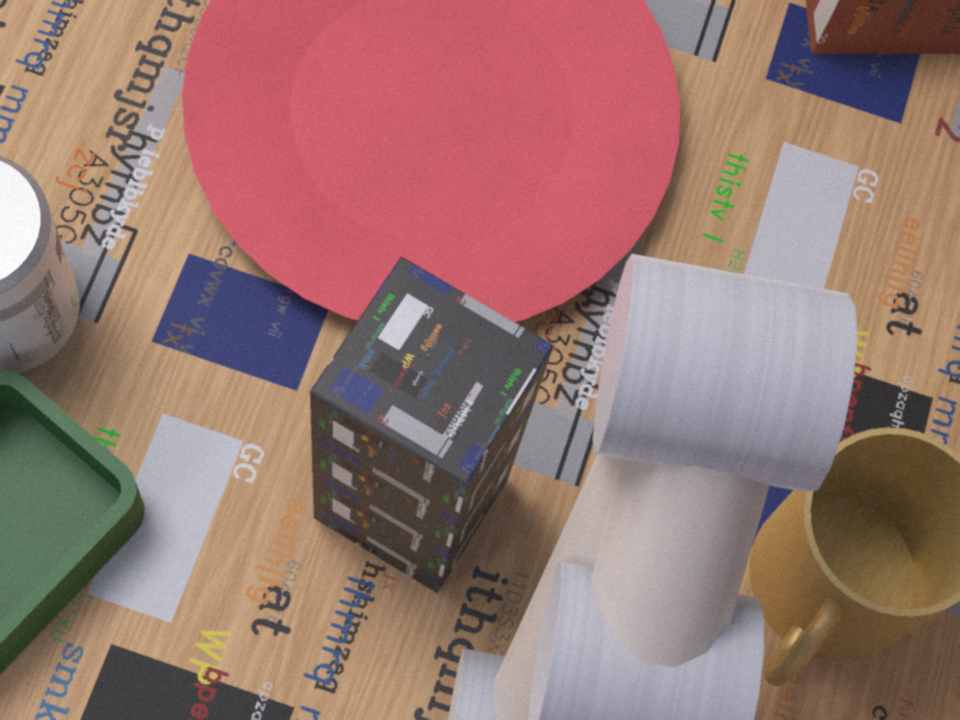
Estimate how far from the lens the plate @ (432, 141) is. approximately 37.6 in
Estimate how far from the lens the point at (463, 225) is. approximately 37.1 in
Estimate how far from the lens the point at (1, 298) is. approximately 31.7 in
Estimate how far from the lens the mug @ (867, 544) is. approximately 35.4 in
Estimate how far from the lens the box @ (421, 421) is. approximately 27.5 in
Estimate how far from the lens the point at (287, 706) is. approximately 33.6 in
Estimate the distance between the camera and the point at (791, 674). approximately 31.6 in
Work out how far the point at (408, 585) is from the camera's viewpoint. approximately 34.6 in
